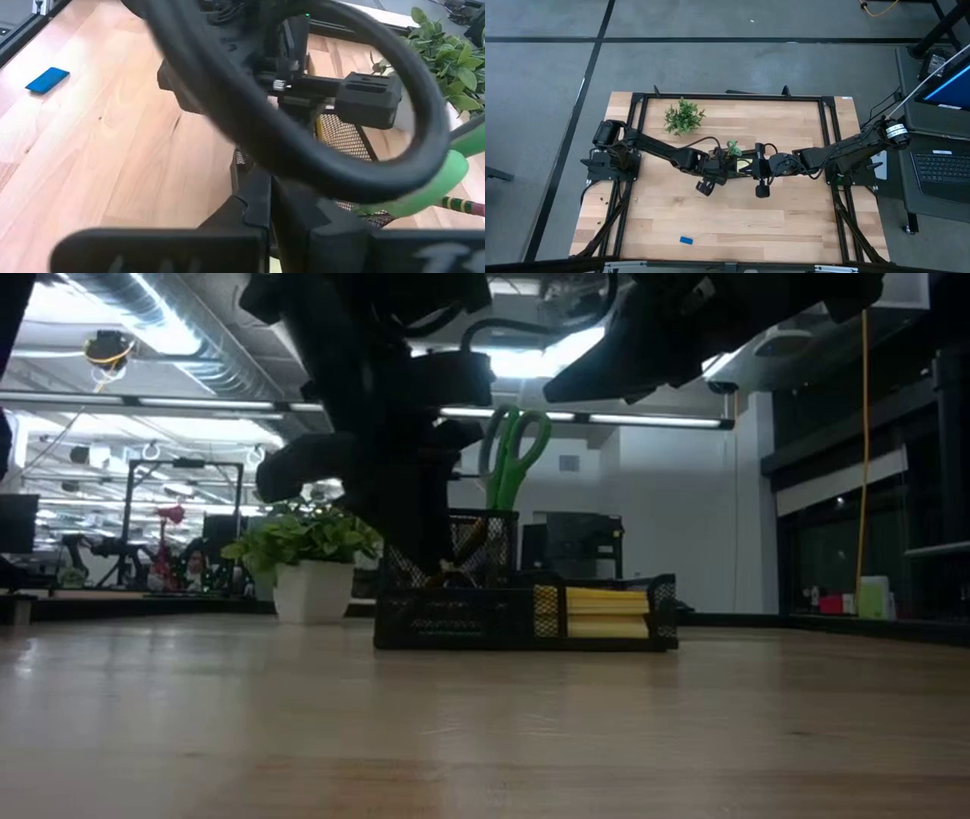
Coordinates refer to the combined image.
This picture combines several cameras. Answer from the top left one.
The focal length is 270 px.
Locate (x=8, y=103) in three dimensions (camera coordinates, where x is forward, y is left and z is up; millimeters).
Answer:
(303, 266, 38)

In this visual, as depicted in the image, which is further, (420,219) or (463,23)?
(463,23)

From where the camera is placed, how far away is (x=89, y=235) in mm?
35

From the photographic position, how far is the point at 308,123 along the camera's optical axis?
0.181 metres

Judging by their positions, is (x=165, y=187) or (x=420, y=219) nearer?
(x=165, y=187)

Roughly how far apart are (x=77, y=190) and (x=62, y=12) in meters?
0.342

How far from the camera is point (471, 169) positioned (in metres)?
0.366

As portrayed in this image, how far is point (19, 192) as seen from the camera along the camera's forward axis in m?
0.244

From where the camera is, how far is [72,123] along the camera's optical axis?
301 millimetres

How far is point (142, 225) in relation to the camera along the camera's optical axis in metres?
0.245

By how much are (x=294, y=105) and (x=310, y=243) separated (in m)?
0.137

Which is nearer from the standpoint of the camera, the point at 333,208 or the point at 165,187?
the point at 333,208

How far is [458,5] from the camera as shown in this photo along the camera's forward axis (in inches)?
125.33

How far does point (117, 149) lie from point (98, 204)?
0.210 ft

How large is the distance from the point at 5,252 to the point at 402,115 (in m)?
0.458

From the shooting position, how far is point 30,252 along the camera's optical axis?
216 millimetres

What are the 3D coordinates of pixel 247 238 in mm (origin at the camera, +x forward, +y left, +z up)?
(35, -1, -13)

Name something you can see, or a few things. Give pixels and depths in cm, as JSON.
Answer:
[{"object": "small blue block", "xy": [48, 80], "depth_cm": 32.9}]
